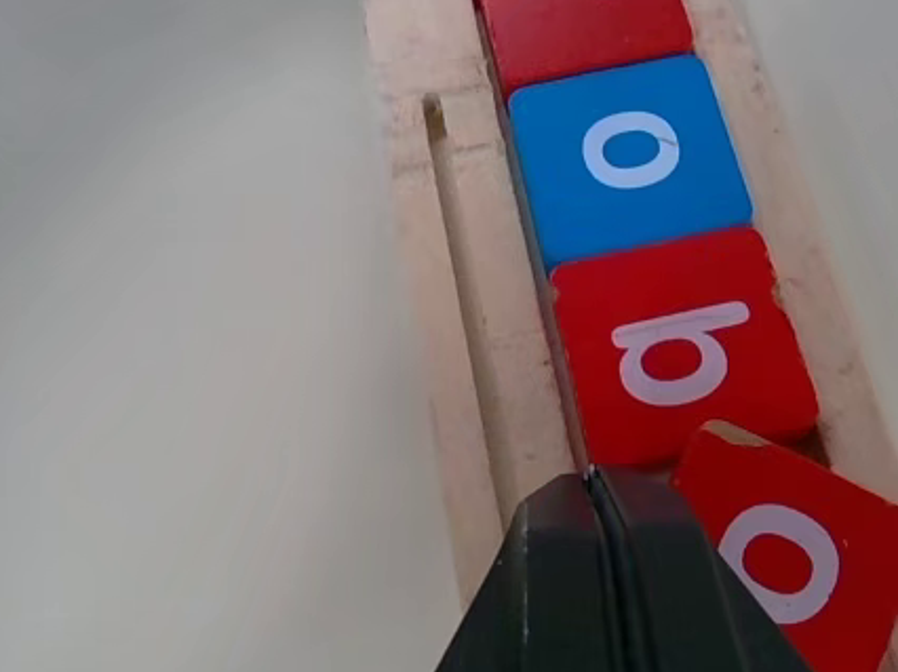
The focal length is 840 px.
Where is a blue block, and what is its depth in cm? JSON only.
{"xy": [629, 165], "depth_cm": 11.2}
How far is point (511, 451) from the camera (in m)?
0.107
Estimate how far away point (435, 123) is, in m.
0.125
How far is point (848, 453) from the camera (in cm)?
10.6
